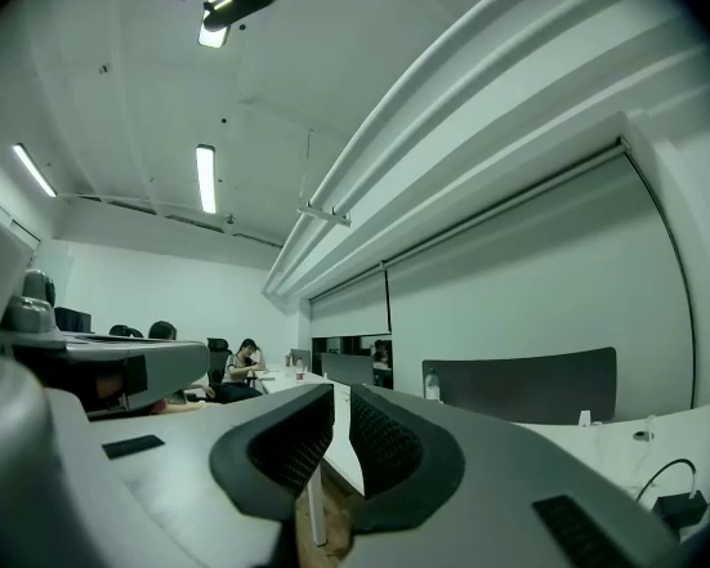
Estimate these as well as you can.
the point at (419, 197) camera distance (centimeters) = 118.2
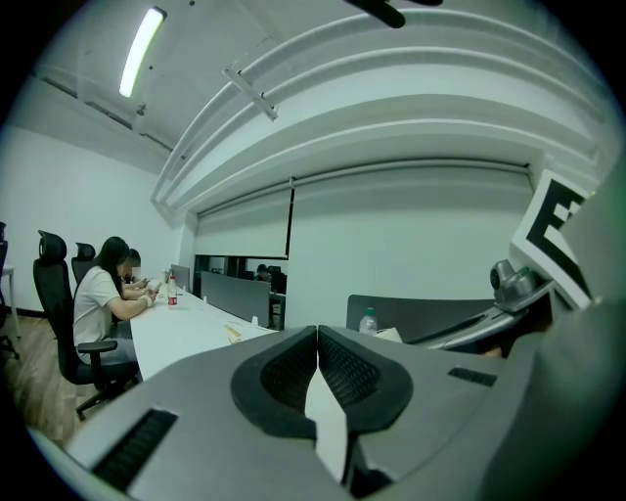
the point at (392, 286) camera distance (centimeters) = 69.8
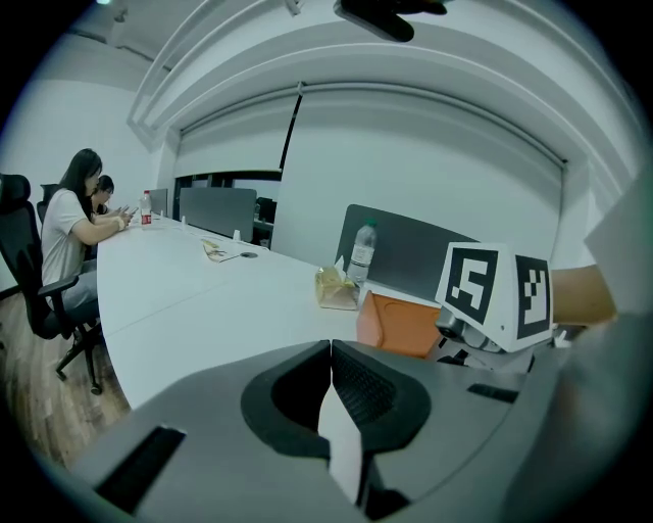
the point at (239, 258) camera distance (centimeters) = 50.2
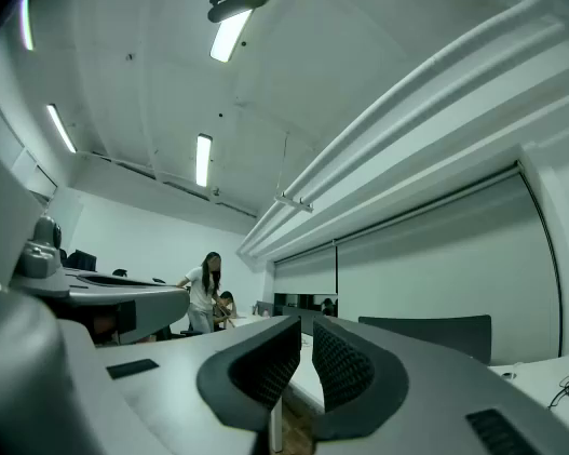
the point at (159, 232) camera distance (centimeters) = 332.9
